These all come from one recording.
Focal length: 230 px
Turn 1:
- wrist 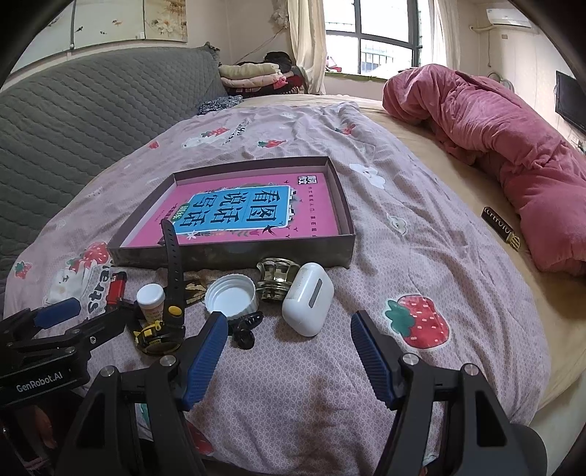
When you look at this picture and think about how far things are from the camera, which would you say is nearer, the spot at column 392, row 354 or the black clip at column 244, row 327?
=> the spot at column 392, row 354
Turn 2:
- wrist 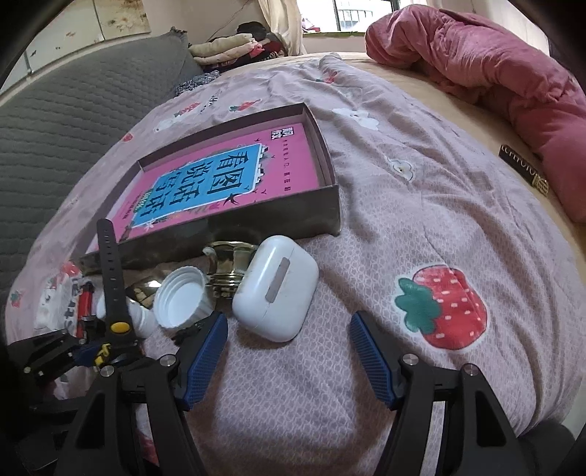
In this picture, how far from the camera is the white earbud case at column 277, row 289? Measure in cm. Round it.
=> approximately 11 centimetres
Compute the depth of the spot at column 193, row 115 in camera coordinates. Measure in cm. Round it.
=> approximately 47 centimetres
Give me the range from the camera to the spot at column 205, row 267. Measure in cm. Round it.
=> approximately 16 centimetres
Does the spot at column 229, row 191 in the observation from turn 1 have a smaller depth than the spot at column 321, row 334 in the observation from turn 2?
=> no
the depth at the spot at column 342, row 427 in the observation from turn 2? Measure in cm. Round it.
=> approximately 8 centimetres
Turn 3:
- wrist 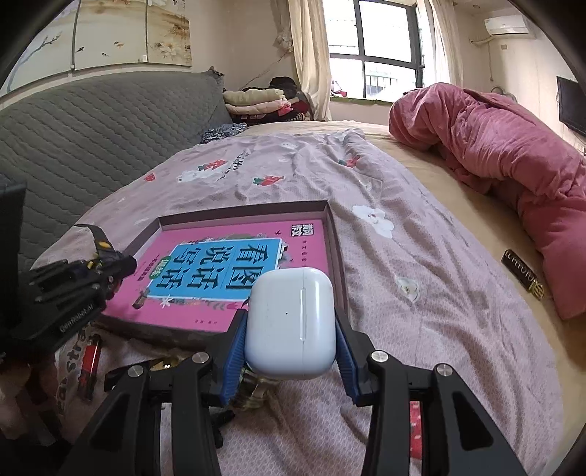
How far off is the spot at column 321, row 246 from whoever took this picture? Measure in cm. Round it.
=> approximately 28 centimetres
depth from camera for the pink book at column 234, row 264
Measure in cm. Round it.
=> approximately 27 centimetres
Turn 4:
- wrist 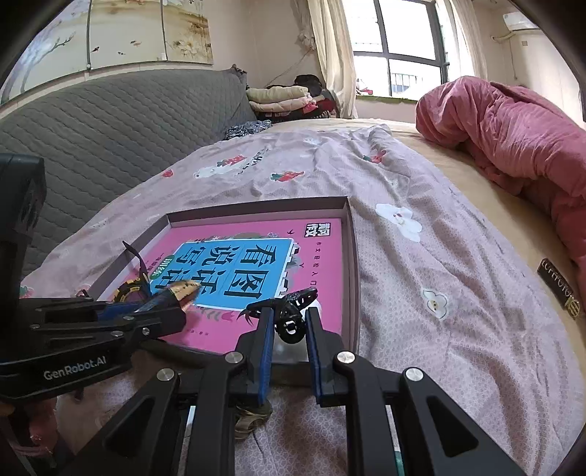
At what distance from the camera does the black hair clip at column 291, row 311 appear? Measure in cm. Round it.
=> approximately 12 centimetres
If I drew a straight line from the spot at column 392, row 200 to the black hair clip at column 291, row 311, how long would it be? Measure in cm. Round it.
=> approximately 30 centimetres
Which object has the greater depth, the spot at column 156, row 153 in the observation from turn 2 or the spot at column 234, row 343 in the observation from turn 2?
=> the spot at column 156, row 153 in the observation from turn 2
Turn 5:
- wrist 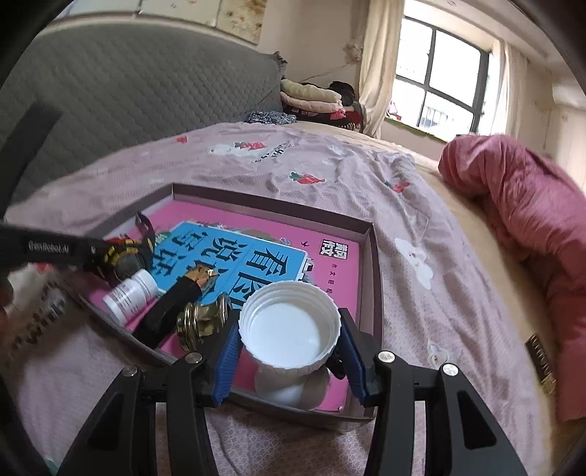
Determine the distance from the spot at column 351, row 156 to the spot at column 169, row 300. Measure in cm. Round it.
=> approximately 58 centimetres
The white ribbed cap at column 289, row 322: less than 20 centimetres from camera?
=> yes
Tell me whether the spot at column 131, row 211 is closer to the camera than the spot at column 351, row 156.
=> yes
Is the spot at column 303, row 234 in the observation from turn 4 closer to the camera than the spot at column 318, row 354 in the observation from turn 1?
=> no
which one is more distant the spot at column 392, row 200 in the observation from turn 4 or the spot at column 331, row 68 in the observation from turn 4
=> the spot at column 331, row 68 in the observation from turn 4
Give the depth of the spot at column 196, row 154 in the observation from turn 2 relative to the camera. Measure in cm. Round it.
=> approximately 30 centimetres
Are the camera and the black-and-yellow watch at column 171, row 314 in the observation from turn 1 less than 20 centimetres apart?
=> yes
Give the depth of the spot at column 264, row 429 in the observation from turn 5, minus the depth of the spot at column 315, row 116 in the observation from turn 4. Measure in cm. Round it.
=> -150 centimetres
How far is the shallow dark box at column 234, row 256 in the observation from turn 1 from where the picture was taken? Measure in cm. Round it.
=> approximately 21 centimetres
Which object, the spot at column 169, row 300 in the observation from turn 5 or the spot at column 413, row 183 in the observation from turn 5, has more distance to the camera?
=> the spot at column 413, row 183 in the observation from turn 5
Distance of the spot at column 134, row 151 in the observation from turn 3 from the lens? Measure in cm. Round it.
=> approximately 73 centimetres
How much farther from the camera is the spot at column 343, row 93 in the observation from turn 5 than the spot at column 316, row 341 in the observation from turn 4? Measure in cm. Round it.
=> 184 centimetres
